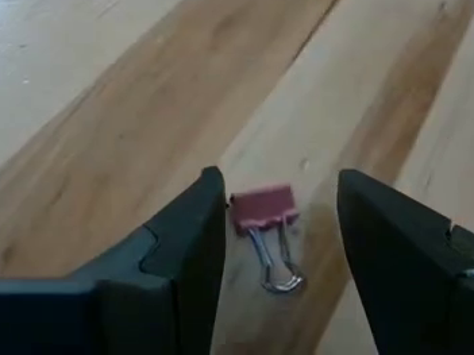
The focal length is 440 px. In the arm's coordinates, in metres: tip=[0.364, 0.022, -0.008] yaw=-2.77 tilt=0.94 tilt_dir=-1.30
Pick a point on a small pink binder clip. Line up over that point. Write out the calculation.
Small pink binder clip: pixel (265, 211)
Where the gripper would land: (285, 202)
Offset right in the picture ≈ -0.005 m
Offset up in the picture ≈ -0.002 m
Picture right, in the arm's axes = (cos(yaw), sin(yaw)) = (cos(-2.77), sin(-2.77)) = (-0.932, -0.363)
Picture up, in the arm's axes = (-sin(yaw), cos(yaw)) = (0.363, -0.932)
Move = offset right * picture right + offset up * picture up = -0.005 * (-0.932, -0.363) + (-0.002) * (0.363, -0.932) = (0.004, 0.004) m
Goal = tip + move = (0.364, 0.022) + (0.004, 0.004) = (0.368, 0.026) m
Length of the move = sqrt(0.004^2 + 0.004^2) = 0.006 m
Lined up before the move (within 0.02 m)? 0.006 < 0.02, so yes
